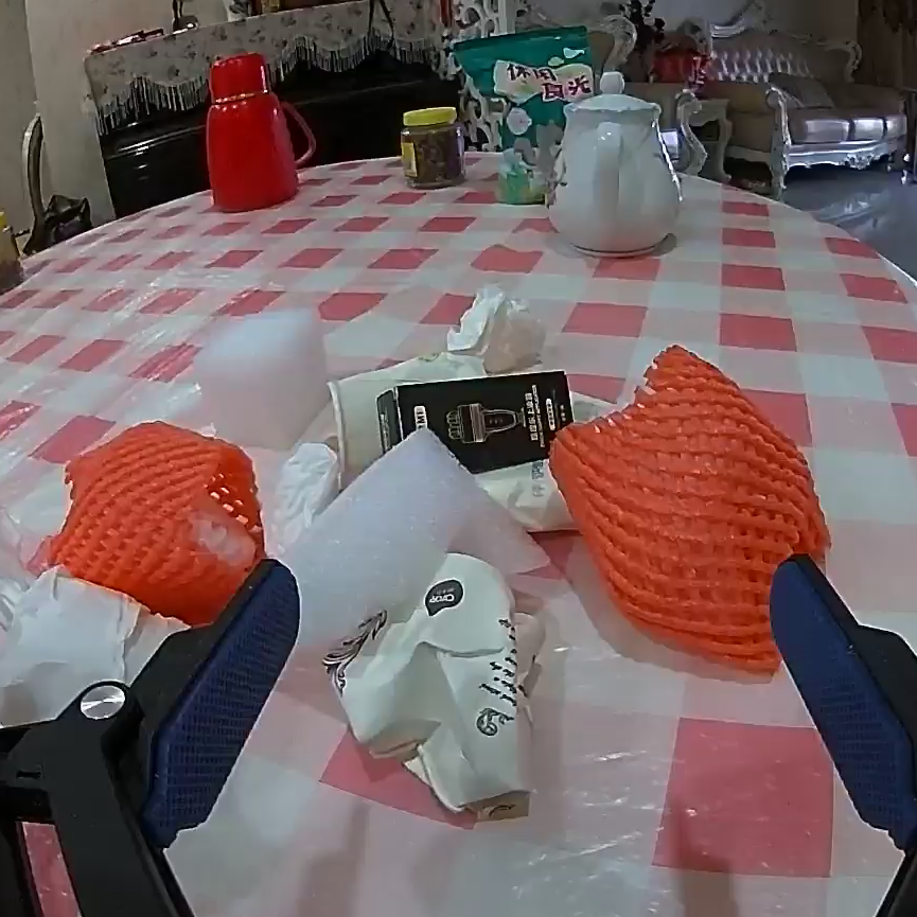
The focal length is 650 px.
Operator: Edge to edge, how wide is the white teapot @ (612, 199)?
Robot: 11.3 centimetres
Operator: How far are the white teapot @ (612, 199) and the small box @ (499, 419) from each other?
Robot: 32.4 centimetres
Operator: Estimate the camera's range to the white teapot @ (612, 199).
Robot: 54.8 centimetres
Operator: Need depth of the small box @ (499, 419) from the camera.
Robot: 29.2 centimetres
